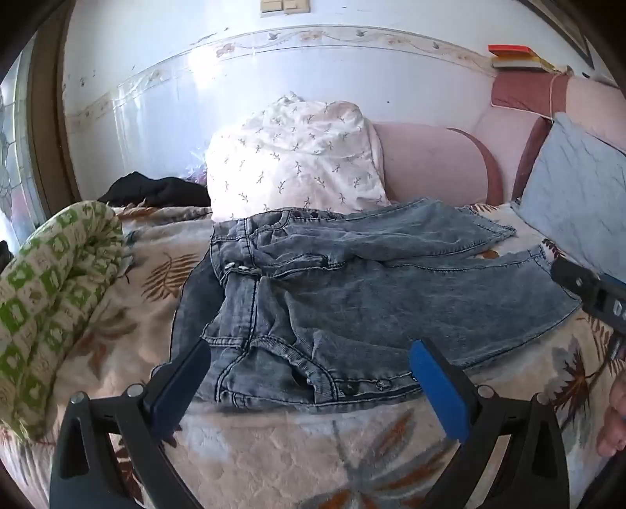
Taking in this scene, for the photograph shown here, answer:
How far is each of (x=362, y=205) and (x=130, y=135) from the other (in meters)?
0.947

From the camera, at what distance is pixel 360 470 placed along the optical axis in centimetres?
12.8

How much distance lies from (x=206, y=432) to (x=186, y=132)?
2.958 feet

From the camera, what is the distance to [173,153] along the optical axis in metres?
0.726

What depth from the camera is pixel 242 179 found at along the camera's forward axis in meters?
0.446

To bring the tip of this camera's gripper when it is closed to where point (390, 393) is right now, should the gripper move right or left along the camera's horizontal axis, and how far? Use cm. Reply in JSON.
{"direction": "right", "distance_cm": 6.7}

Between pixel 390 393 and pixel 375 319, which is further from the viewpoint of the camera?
pixel 375 319

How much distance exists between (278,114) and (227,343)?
0.511 m

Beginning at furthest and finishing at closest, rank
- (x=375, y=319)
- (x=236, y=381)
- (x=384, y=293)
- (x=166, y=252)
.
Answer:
(x=166, y=252)
(x=384, y=293)
(x=375, y=319)
(x=236, y=381)

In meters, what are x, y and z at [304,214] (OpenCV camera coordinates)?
(-0.007, -0.098, 0.428)

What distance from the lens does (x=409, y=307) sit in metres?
0.258

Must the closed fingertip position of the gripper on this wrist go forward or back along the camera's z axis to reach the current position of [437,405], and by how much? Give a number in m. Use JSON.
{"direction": "back", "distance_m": 0.059}

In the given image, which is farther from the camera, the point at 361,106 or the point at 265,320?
the point at 361,106

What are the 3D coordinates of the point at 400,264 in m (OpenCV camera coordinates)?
(0.125, -0.006, 0.312)

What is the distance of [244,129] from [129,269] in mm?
394

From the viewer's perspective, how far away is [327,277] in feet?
0.987

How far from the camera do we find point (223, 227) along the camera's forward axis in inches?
16.24

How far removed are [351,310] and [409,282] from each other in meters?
0.088

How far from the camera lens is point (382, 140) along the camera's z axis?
513 mm

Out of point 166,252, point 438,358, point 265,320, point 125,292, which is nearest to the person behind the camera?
point 438,358

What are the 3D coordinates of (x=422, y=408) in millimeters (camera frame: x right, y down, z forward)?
(98, 120, 164)

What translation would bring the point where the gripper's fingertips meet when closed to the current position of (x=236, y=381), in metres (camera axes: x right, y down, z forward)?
(-0.054, 0.050, 0.031)

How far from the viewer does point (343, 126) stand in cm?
48.2

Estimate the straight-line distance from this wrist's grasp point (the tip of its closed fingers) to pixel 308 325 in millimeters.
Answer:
90

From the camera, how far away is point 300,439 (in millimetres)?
154

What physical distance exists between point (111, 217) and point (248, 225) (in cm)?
29.0

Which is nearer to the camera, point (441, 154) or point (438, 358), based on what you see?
point (438, 358)
